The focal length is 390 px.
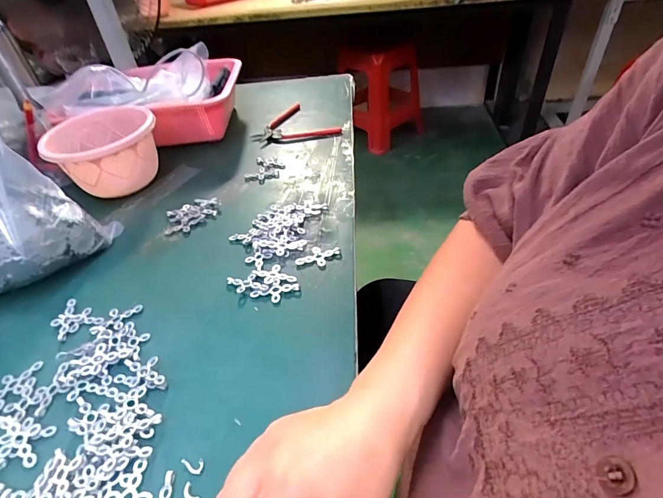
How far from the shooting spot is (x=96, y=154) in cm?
49.0

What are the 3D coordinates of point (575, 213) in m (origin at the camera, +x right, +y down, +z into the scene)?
(0.123, -0.018, 0.198)

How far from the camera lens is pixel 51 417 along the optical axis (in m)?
0.316

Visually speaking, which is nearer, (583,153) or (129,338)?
(583,153)

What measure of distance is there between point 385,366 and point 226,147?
0.487 metres

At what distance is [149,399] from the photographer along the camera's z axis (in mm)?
318

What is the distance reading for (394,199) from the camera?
1736 mm

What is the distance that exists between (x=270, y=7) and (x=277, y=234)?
1297 millimetres

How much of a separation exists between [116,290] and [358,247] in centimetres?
105.3

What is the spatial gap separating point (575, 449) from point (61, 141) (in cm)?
63.1

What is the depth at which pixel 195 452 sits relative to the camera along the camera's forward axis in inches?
11.21

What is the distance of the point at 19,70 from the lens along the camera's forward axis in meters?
0.639

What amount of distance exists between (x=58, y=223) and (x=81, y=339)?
0.136 m

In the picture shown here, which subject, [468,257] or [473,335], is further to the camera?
[468,257]

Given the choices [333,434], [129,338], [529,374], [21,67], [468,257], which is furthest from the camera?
[21,67]

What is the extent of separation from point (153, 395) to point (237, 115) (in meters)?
0.536

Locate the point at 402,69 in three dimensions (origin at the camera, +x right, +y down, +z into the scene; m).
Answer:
(0.344, -0.872, 1.905)

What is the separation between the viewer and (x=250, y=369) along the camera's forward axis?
0.332 m

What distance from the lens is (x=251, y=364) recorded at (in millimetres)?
336

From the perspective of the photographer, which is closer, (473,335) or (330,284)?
(473,335)

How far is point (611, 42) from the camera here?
166.1 centimetres

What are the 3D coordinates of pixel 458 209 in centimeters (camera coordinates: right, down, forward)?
(51.1, -15.8, 157.1)

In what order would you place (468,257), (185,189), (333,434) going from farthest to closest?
(185,189), (468,257), (333,434)
